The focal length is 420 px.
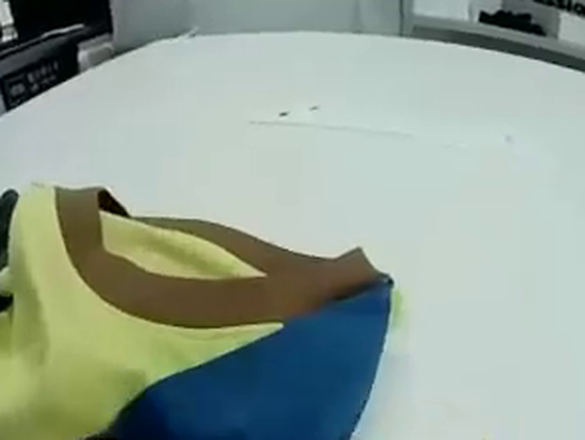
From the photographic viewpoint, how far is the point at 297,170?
31.4cm

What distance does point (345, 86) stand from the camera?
50.3cm

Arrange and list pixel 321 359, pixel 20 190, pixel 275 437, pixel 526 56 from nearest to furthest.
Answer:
1. pixel 275 437
2. pixel 321 359
3. pixel 20 190
4. pixel 526 56

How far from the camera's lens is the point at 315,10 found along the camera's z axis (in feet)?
3.217

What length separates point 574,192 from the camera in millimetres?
294

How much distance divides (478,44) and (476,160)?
7.240 feet

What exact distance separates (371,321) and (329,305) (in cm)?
1.6

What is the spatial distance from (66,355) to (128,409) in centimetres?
2.4

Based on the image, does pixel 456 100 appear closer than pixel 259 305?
No

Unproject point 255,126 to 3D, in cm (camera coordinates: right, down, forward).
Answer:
(-3.3, -8.9, 39.3)

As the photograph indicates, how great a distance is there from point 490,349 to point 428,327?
3.2 cm

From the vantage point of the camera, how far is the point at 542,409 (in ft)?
0.468

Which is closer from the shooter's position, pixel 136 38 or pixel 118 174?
pixel 118 174

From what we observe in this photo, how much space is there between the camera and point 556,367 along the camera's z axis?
160mm

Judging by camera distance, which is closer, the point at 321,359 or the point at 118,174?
the point at 321,359

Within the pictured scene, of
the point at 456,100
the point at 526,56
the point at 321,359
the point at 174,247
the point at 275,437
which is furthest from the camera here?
the point at 526,56

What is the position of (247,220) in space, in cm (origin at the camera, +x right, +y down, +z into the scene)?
(-2.7, 0.0, 25.8)

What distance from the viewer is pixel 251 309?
0.138 meters

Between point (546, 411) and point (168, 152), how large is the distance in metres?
0.332

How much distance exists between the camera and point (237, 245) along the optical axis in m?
0.166

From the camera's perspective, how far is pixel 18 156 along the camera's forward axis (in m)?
0.385

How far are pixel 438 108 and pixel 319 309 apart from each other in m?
0.369

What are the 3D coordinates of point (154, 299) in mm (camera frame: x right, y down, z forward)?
(-46, 27, 134)
